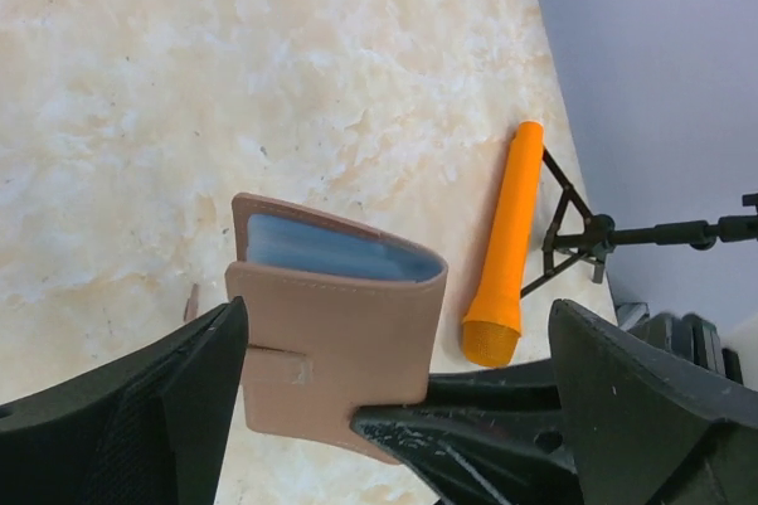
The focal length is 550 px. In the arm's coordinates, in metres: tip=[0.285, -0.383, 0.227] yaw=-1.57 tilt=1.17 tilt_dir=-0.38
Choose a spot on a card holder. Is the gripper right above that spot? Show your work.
Card holder: at (339, 331)
Spot straight below the gripper: (314, 315)
Error right in the image ≈ 0.010 m
Error up in the image ≈ -0.006 m
Image right, in the arm's axes = (cos(yaw), sin(yaw)) = (cos(-1.57), sin(-1.57)) = (0.001, -1.000)
Image up, in the arm's axes = (-sin(yaw), cos(yaw)) = (1.000, 0.001)
Move = error right · image right + error up · image up = 0.010 · (0.001, -1.000) + (-0.006) · (1.000, 0.001) = (-0.006, -0.010) m
New position = tip + move = (0.285, -0.383) + (-0.006, -0.010) = (0.279, -0.393) m
Length of the move = √((-0.006)² + (-0.010)²) = 0.012 m
Lined up (within 0.02 m)? 0.012 < 0.02, so yes
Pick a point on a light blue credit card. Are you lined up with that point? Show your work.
Light blue credit card: at (339, 249)
Spot straight below the gripper: (314, 315)
Error right in the image ≈ 0.007 m
Error up in the image ≈ 0.022 m
Image right, in the arm's axes = (cos(yaw), sin(yaw)) = (cos(-1.57), sin(-1.57)) = (0.001, -1.000)
Image up, in the arm's axes = (-sin(yaw), cos(yaw)) = (1.000, 0.001)
Move = error right · image right + error up · image up = 0.007 · (0.001, -1.000) + 0.022 · (1.000, 0.001) = (0.022, -0.007) m
New position = tip + move = (0.285, -0.383) + (0.022, -0.007) = (0.307, -0.390) m
Length of the move = √(0.022² + (-0.007)²) = 0.023 m
Lined up (within 0.02 m)? 0.023 ≥ 0.02, so no
